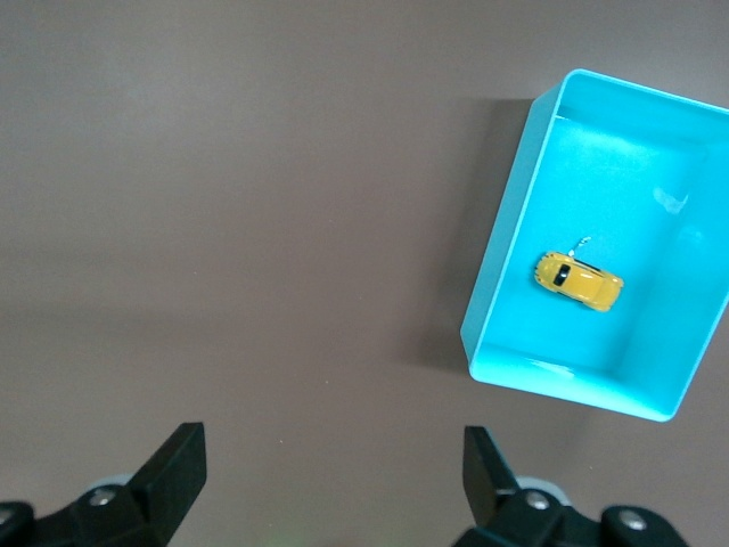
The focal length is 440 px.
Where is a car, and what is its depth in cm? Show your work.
Position in the image: (563, 274)
Endpoints: (538, 263), (617, 298)
Span in pixels = sqrt((617 - 538)**2 + (298 - 263)**2) = 86 px
True span ~ 10.3 cm
Depth = focal length * true span / span in pixels = 440 * 10.3 / 86 = 52.7 cm
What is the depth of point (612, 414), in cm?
60.0
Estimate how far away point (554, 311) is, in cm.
56.1
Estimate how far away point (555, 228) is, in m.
0.54
